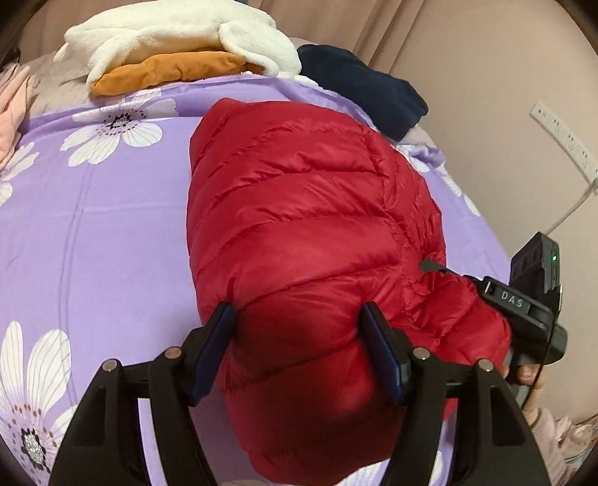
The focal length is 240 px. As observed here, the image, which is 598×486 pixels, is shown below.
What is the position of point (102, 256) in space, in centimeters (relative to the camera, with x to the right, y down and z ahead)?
(-19.9, 1.3, 17.6)

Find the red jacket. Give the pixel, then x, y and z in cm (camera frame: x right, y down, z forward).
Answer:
[310, 225], at (0.6, -0.8, 11.1)

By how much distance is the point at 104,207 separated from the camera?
0.208 meters

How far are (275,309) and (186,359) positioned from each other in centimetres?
4.3

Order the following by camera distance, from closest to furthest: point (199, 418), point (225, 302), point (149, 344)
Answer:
1. point (225, 302)
2. point (199, 418)
3. point (149, 344)

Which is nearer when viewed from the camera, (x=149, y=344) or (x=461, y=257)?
(x=149, y=344)

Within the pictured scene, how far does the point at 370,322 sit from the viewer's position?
92 millimetres

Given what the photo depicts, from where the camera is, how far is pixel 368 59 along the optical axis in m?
1.051

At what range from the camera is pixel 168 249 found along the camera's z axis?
8.23 inches

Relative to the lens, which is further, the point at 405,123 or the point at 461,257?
the point at 405,123

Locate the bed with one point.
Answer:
(88, 234)

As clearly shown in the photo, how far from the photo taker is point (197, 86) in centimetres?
33.2

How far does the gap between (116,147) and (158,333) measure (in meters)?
0.308

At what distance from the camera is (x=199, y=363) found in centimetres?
6.9

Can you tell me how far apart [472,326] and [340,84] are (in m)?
0.526

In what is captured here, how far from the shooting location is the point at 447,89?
82.7 centimetres

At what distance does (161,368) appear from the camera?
0.061 metres

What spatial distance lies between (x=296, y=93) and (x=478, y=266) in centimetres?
48.7

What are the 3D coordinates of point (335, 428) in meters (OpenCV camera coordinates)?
(0.015, 0.076, 0.074)

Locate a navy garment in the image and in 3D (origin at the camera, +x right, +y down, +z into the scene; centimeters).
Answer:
(360, 87), at (13.8, -35.0, 43.3)
